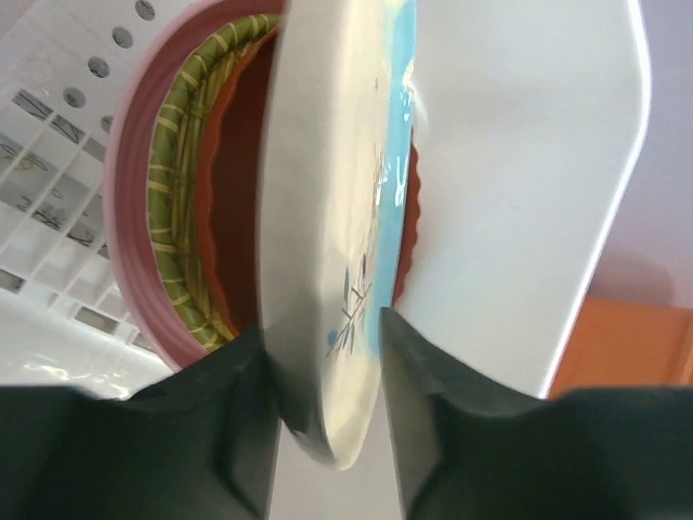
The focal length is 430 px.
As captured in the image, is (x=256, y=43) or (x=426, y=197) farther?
(x=426, y=197)

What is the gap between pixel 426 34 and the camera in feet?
0.901

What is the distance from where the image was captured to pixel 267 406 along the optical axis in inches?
4.16

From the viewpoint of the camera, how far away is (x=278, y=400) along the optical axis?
0.370ft

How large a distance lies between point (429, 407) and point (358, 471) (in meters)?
0.187

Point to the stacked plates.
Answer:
(180,216)

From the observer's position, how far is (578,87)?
25.1 centimetres

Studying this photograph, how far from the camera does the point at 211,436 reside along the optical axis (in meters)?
0.060

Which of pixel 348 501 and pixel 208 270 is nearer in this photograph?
pixel 208 270

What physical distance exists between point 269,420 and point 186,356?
0.297 feet

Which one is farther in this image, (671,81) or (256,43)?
(671,81)

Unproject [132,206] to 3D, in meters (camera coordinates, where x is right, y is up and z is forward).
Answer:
(-0.083, 0.023, 0.170)

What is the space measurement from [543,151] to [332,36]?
0.226 m

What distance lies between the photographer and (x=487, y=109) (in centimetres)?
29.5

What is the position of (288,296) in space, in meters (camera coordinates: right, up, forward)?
(-0.011, -0.007, 0.096)

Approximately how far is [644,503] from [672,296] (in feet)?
2.301

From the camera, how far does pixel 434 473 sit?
6.7 centimetres

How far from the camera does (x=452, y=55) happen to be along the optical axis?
0.280 meters

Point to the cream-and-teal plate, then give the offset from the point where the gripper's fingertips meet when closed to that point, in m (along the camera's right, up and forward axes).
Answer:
(325, 195), offset (-0.001, 0.032, -0.060)
